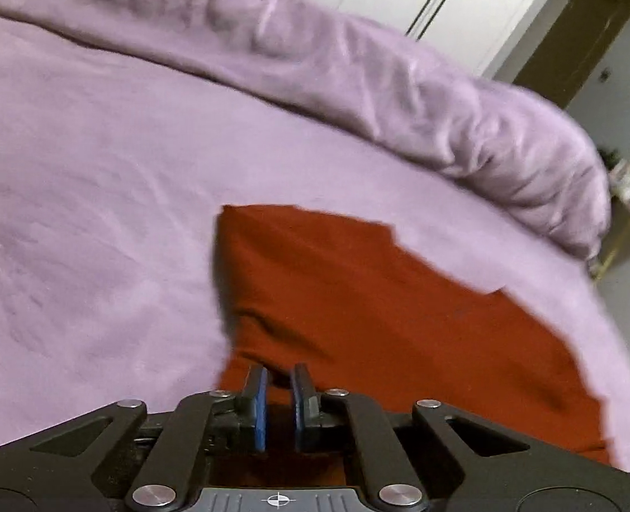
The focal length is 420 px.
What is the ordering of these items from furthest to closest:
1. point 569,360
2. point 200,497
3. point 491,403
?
point 569,360 → point 491,403 → point 200,497

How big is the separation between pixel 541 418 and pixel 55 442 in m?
0.415

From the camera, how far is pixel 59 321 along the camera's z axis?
20.4 centimetres

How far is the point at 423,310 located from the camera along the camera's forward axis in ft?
1.243

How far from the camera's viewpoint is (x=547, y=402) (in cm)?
37.7

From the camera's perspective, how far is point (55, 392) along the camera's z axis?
0.175 metres

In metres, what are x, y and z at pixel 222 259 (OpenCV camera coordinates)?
(-0.070, 0.002, 0.314)

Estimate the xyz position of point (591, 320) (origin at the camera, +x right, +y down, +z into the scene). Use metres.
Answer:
(0.512, 0.110, 0.639)

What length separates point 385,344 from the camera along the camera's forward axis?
315 millimetres

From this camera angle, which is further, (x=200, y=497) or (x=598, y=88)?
(x=598, y=88)

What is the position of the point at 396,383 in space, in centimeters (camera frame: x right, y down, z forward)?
(6.0, 9.1, 28.7)

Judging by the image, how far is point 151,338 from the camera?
0.232 m

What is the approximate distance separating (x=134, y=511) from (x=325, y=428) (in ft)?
0.184

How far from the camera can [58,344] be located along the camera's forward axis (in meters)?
0.195

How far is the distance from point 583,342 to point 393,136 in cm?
45.5

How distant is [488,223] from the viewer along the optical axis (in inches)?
26.51

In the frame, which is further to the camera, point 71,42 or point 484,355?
point 71,42

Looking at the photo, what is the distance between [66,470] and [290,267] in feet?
0.902

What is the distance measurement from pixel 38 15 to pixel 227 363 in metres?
0.595

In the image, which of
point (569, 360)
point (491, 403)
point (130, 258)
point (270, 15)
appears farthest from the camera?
point (270, 15)

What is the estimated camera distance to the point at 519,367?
1.266ft

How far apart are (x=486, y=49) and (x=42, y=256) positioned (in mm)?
2332

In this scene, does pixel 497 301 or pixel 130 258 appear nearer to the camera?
pixel 130 258
